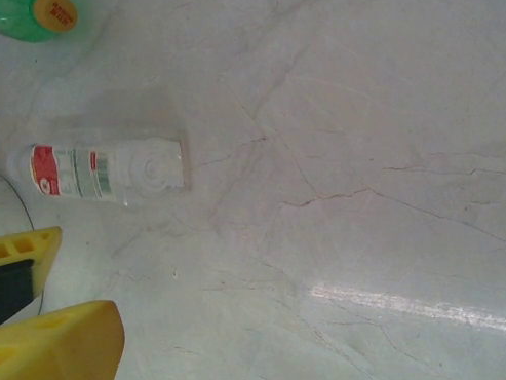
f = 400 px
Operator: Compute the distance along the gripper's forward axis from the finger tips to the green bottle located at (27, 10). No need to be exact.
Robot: Approximately 12in.
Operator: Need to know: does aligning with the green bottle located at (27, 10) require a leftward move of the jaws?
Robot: Yes.
